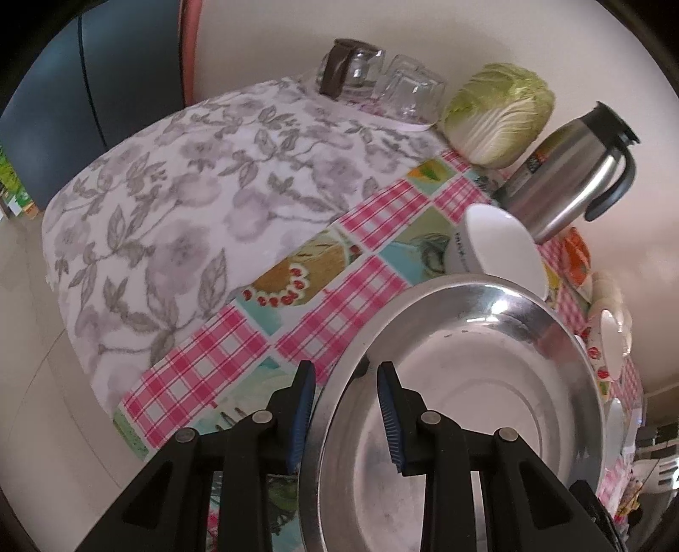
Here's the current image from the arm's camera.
the round stainless-steel plate at 479,407 to point 401,182 dist (centimetres): 26
nearer of point 401,182 and point 359,407: point 359,407
point 271,470 z distance from camera (centimetres): 7
